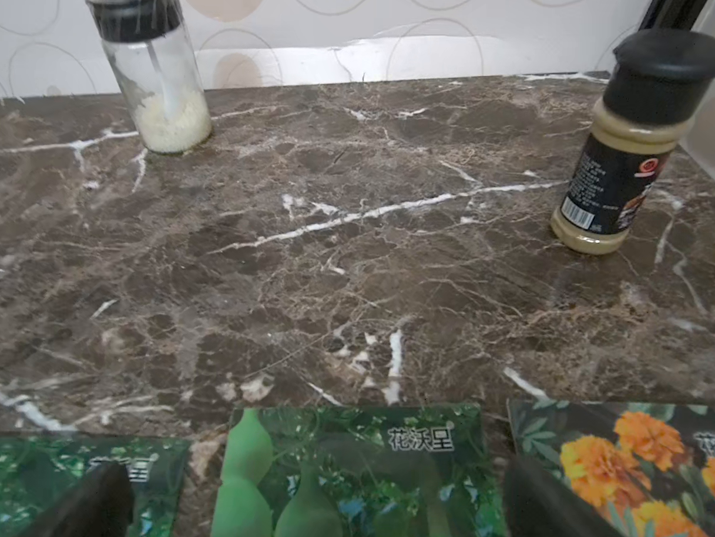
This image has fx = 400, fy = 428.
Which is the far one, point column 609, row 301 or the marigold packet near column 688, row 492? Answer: Point column 609, row 301.
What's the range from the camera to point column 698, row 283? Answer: 24.2 cm.
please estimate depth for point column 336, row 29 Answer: 41.8 cm.
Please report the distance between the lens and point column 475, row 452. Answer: 17.5 cm.
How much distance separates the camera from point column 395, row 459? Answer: 17.4 cm.
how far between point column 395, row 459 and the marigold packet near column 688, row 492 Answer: 11.5 cm.
